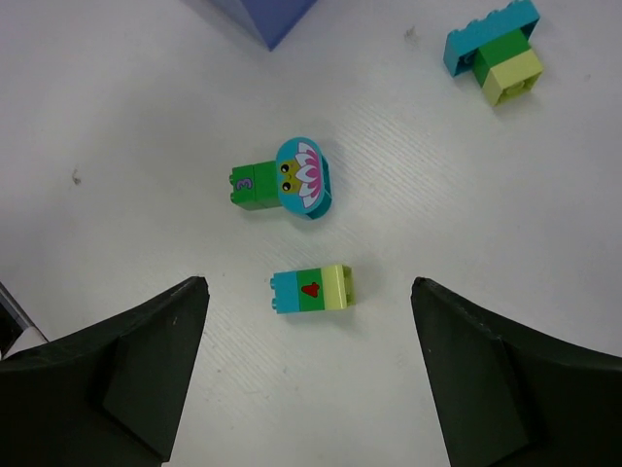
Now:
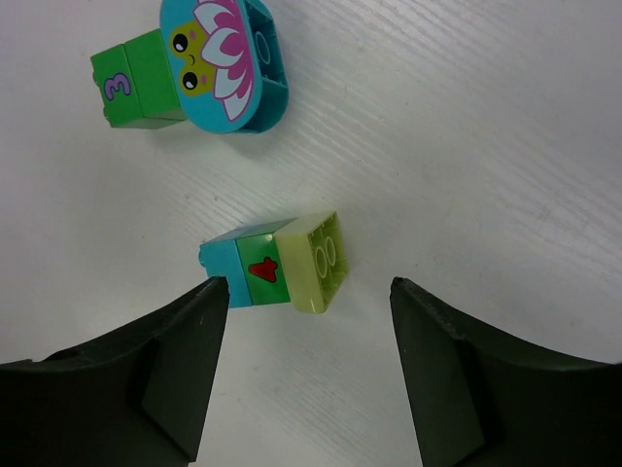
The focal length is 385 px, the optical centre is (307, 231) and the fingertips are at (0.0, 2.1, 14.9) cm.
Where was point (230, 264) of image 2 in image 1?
[291, 286]
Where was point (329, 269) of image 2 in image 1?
[348, 294]
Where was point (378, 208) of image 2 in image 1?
[375, 268]
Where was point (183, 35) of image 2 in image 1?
[287, 165]
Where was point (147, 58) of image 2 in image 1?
[264, 173]
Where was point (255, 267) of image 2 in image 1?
[305, 287]
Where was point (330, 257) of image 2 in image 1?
[348, 289]
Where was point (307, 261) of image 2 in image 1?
[339, 283]
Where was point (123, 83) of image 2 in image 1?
[248, 182]
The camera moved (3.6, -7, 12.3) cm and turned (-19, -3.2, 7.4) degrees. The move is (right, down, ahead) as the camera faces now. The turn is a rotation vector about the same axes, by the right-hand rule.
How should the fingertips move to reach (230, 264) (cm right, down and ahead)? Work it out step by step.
Same point in image 1: (291, 286)
Lens distortion: small
Corrected for the turn = (291, 286) rotated by (19, 3.2, -7.4) degrees = (312, 158)
Parallax in y = 158 − 264 = -106 px
Pixels from centre = 158 − 231 = -73 px
Depth = (focal length × move down − pixels from centre × move ahead) / parallax = (385 × (-7) − (-73) × 12.3) / (-106) = (-2695 − (-897.9)) / (-106) = -1797.1 / (-106) = 17.0 cm
Right of the camera = (x − centre x) × depth / focal length = (230 − 307) × 17.0 / 385 = -3.4 cm
Down from the camera = (y − centre y) × depth / focal length = (264 − 231) × 17.0 / 385 = 1.5 cm
From the fingertips = (right, down, depth) − fingertips = (-3.4, 1.5, 17.0) − (0.0, 2.1, 14.9) = (-3.4, -0.6, 2.1) cm
Between the fingers? no
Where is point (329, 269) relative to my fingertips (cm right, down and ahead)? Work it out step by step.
Same point in image 1: (348, 294)
Lens distortion: small
Corrected for the turn = (348, 294) rotated by (19, 3.2, -7.4) degrees = (370, 158)
Parallax in y = 158 − 269 = -111 px
Pixels from centre = 158 − 231 = -73 px
Depth = (focal length × move down − pixels from centre × move ahead) / parallax = (385 × (-7) − (-73) × 12.3) / (-111) = (-2695 − (-897.9)) / (-111) = -1797.1 / (-111) = 16.2 cm
Right of the camera = (x − centre x) × depth / focal length = (329 − 307) × 16.2 / 385 = 0.9 cm
Down from the camera = (y − centre y) × depth / focal length = (269 − 231) × 16.2 / 385 = 1.6 cm
From the fingertips = (right, down, depth) − fingertips = (0.9, 1.6, 16.2) − (0.0, 2.1, 14.9) = (0.9, -0.5, 1.3) cm
Between the fingers? maybe
